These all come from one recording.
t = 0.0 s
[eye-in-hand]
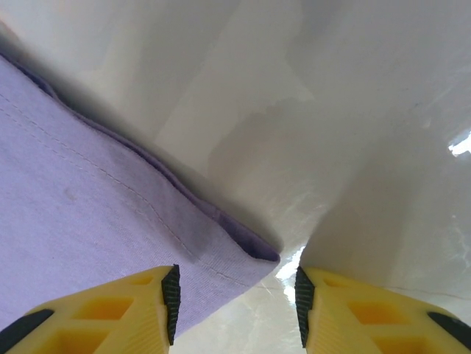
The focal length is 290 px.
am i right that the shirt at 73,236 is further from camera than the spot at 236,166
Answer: yep
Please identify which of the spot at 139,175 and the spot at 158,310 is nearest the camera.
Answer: the spot at 158,310
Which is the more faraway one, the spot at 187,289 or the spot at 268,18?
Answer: the spot at 187,289
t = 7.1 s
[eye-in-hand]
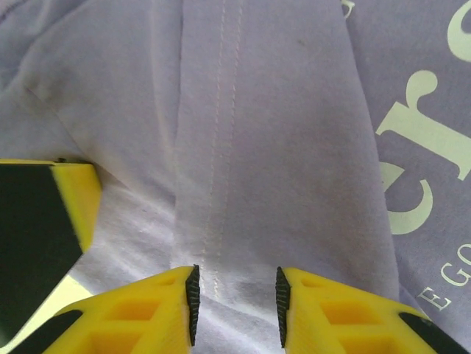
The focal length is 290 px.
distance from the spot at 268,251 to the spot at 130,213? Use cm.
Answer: 6.9 cm
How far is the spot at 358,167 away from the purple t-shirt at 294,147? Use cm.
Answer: 2.3 cm
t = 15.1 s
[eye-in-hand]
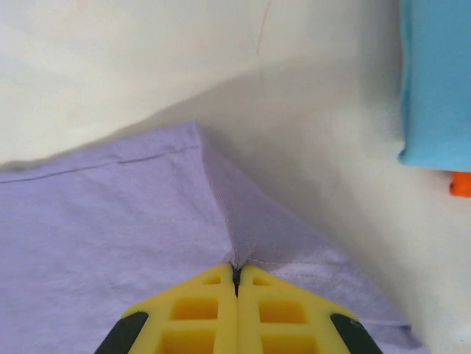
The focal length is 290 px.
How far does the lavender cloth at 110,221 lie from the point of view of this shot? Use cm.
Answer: 18.6 cm
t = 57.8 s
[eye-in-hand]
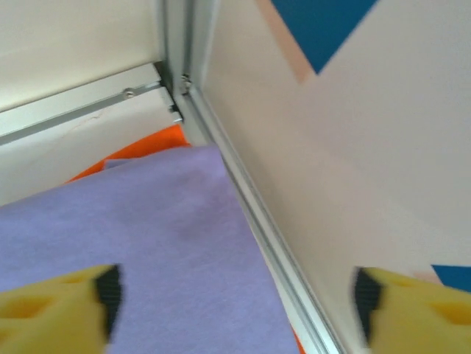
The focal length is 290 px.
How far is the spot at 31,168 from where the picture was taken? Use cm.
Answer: 24.0 cm
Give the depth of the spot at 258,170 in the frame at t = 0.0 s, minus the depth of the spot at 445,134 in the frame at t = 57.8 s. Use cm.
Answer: -2.9 cm
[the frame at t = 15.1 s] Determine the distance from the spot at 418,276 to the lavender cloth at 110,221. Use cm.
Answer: 18.8 cm
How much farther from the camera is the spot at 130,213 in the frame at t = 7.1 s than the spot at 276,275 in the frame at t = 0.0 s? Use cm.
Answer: 4.3 cm
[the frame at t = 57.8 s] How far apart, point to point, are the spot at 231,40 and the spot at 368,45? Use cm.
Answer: 12.2 cm
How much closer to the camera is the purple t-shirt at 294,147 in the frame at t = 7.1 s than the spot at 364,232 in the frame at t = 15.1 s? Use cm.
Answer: 5.6 cm
